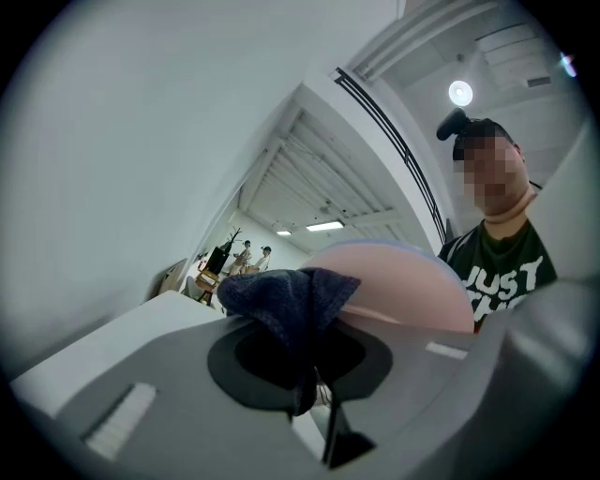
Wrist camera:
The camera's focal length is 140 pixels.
Find the depth of pixel [311, 168].
1: 1.4 feet 2: 3.1 feet 3: 6.6 feet
=> 3
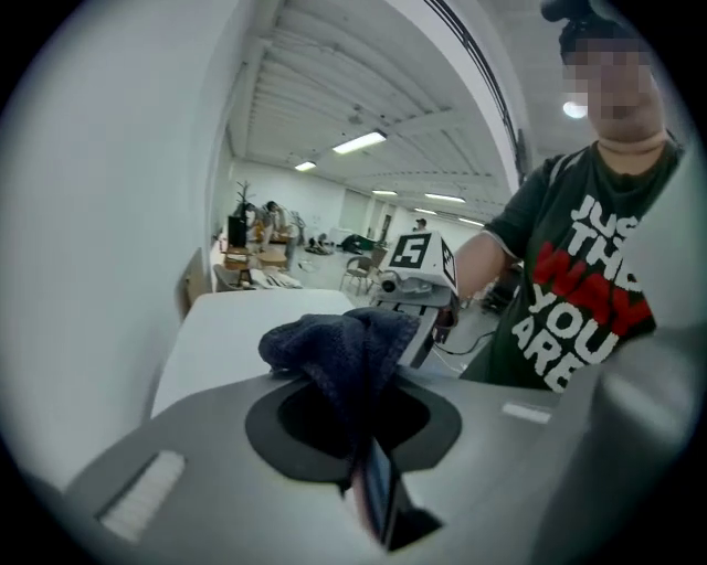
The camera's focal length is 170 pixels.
Find the depth of pixel [242, 140].
1: 8.0 feet 2: 15.3 feet 3: 29.2 feet 4: 4.2 feet
=> 1
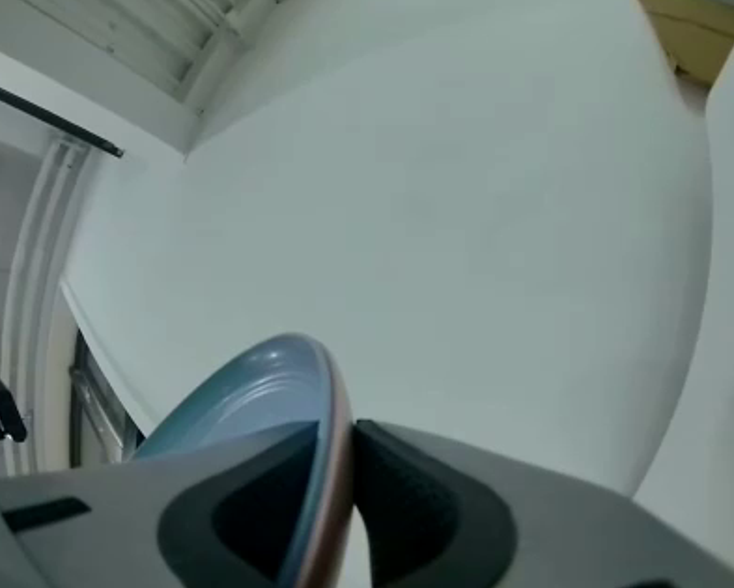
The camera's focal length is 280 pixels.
Find the depth of pixel [338, 135].
1: 0.6 feet 2: 1.2 feet 3: 2.3 feet 4: 0.3 feet
=> 3
